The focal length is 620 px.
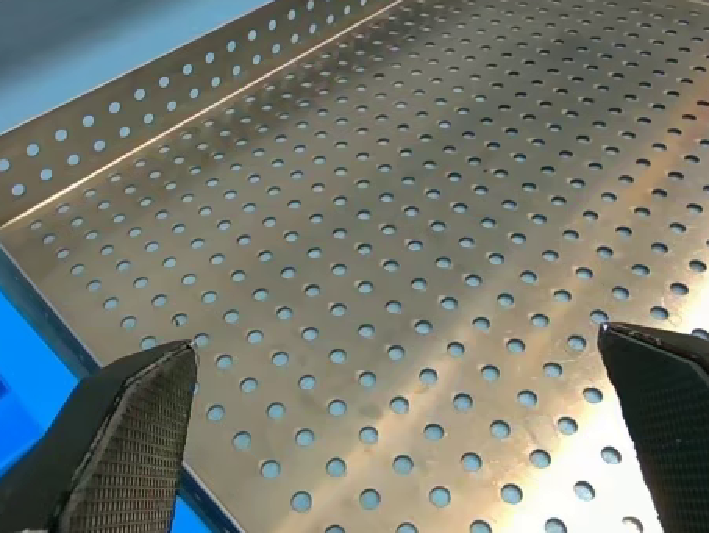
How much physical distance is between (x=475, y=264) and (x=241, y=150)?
140 mm

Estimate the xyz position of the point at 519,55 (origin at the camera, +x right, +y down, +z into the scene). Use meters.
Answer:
(0.096, -0.123, 0.362)

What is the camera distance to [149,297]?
26.1 cm

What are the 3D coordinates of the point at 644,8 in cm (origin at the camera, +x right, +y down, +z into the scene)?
(18.0, -16.1, 38.6)

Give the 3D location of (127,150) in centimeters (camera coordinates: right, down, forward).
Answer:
(-12.2, -6.2, 32.9)

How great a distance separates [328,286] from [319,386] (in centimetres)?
4.7

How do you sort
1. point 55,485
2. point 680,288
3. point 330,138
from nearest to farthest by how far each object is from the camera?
point 55,485
point 680,288
point 330,138

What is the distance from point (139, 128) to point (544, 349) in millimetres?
235

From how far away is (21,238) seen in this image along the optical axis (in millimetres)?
292

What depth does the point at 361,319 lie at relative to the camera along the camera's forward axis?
0.243 meters

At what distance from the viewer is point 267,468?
0.676ft

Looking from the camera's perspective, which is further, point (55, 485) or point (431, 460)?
point (431, 460)

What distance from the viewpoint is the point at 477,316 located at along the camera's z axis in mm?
241

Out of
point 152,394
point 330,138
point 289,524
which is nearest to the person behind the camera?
point 152,394

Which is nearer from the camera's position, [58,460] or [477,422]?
[58,460]

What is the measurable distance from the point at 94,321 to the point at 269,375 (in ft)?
0.272

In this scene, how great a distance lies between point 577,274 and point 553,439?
0.245 ft

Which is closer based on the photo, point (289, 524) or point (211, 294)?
point (289, 524)

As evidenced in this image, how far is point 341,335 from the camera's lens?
0.785 feet

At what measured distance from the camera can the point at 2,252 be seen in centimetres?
25.3

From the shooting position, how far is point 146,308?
25.7cm

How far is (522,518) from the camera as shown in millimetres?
188

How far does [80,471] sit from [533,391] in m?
0.179
